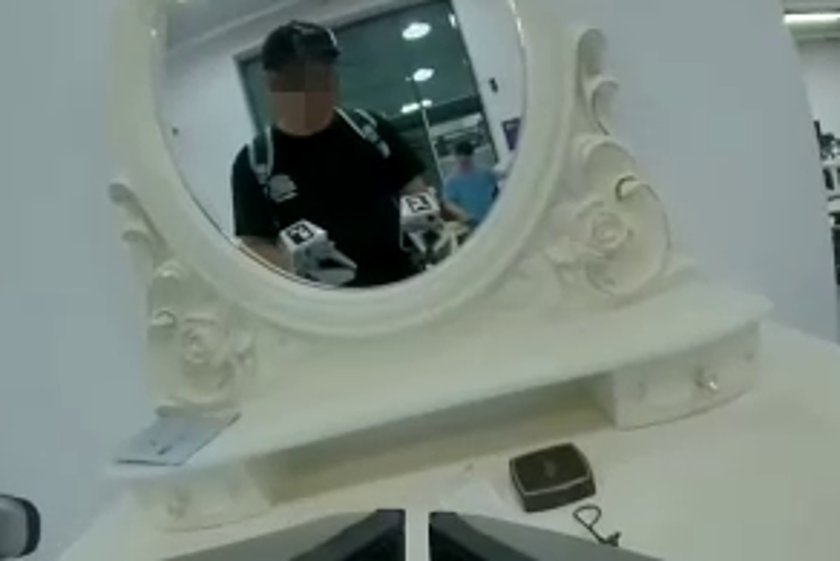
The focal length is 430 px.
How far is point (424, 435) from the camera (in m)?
0.524
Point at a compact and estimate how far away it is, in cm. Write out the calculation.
Pixel: (548, 473)
Endpoints: (512, 488), (591, 468)
Size in pixels = sqrt((591 - 512)**2 + (488 - 468)**2) = 81 px
True size ~ 6.9 cm
Distance = focal length * true size / size in pixels = 430 * 6.9 / 81 = 36.6 cm
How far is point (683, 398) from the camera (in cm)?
38.8
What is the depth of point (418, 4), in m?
0.465
